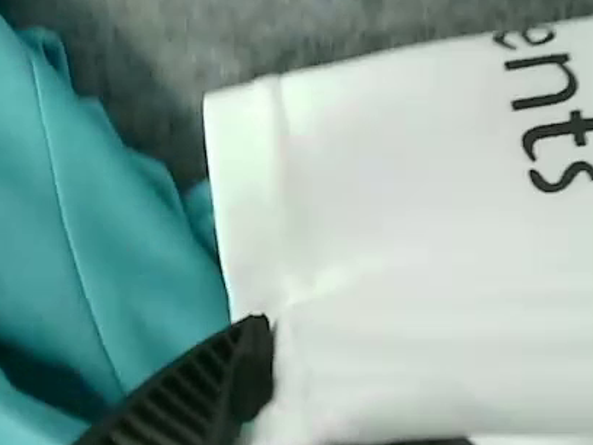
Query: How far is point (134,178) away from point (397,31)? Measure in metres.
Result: 0.074
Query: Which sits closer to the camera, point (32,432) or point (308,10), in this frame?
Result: point (32,432)
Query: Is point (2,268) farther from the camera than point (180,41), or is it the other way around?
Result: point (180,41)
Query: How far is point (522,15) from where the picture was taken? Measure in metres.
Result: 0.158
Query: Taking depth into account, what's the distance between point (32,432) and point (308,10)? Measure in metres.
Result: 0.114
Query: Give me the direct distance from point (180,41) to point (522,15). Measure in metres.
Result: 0.085
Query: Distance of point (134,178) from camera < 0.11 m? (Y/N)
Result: N.
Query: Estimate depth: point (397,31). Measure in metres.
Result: 0.163
